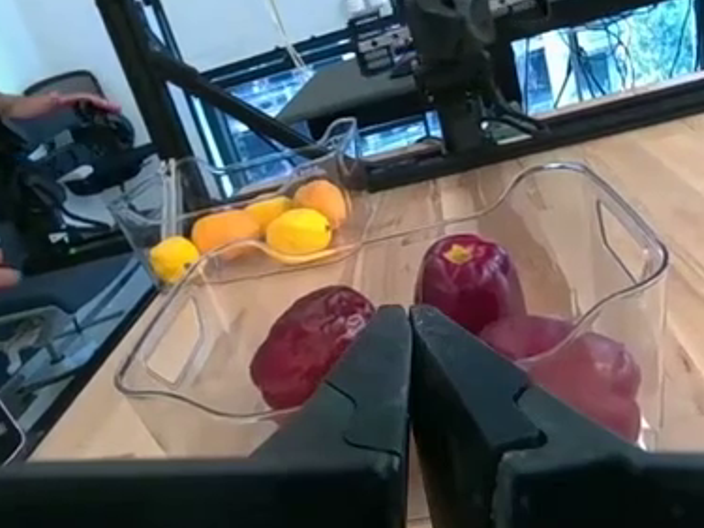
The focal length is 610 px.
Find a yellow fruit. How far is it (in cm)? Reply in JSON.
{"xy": [299, 232], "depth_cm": 61.2}
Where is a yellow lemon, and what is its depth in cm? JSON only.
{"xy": [265, 209], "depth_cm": 67.0}
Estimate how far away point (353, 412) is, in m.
0.07
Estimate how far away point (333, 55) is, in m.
3.30
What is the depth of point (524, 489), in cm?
5.3
